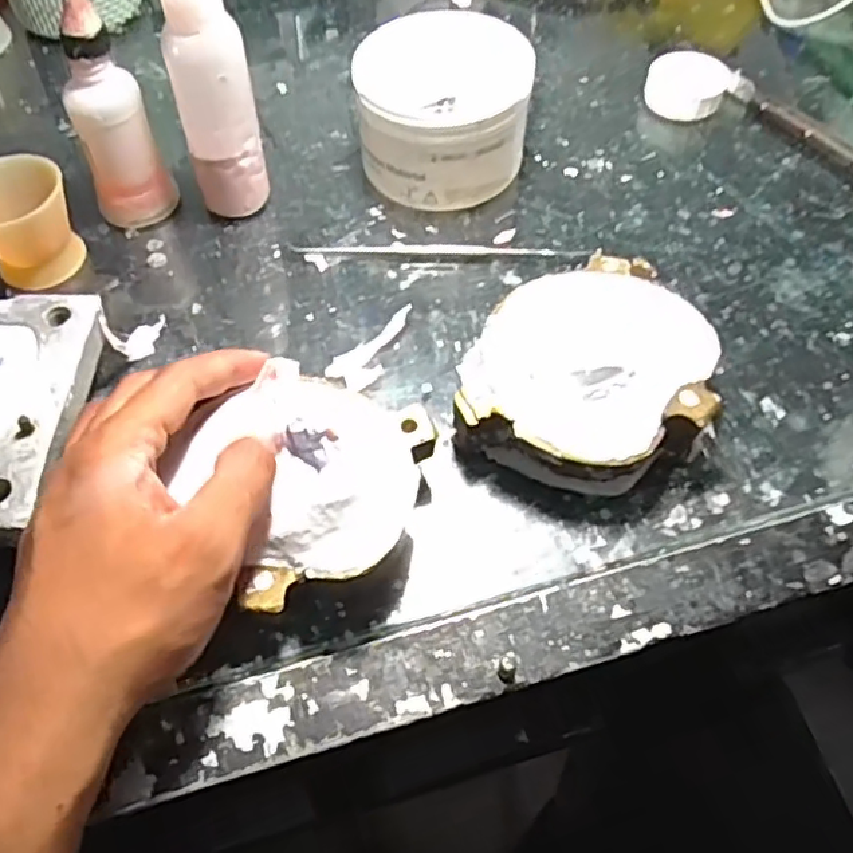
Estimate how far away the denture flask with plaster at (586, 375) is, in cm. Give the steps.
Edge pixels: (452, 400), (720, 400)
Actual size ≈ 11.8 cm
Size in the image = 720 − 452 = 268 px
Focal length ≈ 770 px
Distance = focal length × actual size ÷ size in the image = 770 × 11.8 ÷ 268 = 33.9 cm
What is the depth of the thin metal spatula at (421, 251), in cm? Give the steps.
Edge pixels: (285, 247), (593, 255)
Actual size ≈ 16.2 cm
Size in the image = √((593 − 285)² + (255 − 247)²) = 308 px
Distance = focal length × actual size ÷ size in the image = 770 × 16.2 ÷ 308 = 40.5 cm
